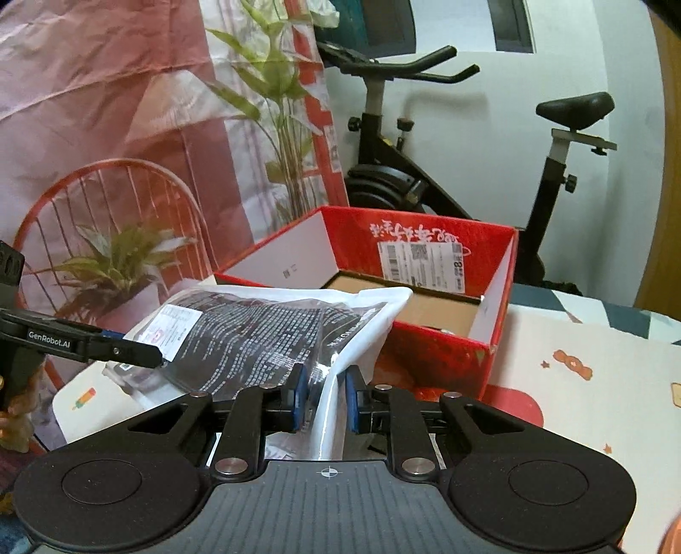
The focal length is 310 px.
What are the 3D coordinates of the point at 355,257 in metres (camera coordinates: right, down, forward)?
(0.049, -0.065, 0.513)

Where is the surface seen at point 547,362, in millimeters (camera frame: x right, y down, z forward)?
(272, 79, 314)

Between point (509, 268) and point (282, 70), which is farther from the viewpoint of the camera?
point (282, 70)

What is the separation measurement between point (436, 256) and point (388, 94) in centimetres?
99.4

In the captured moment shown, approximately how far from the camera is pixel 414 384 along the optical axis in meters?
0.259

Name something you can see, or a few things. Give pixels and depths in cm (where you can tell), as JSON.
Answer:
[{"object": "box", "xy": [425, 272], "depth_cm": 44.6}, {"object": "worktop", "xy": [582, 380], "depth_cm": 27.5}, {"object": "exercise bike", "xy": [409, 168], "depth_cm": 92.8}, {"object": "bag", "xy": [272, 336]}]

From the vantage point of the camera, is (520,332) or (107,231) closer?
(520,332)

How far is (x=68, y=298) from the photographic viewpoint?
40.1 cm

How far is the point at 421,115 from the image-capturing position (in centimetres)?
104.1

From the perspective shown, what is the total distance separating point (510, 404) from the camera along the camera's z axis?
28.5 centimetres

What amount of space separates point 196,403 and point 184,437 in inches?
0.70

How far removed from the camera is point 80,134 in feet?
1.137

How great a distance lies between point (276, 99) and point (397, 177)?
46.1 centimetres

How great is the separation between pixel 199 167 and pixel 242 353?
1.740ft

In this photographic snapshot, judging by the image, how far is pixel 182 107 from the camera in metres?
0.489

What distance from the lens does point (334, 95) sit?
3.734 feet

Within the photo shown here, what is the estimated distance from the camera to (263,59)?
1.965ft

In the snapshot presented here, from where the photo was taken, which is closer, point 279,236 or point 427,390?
point 427,390
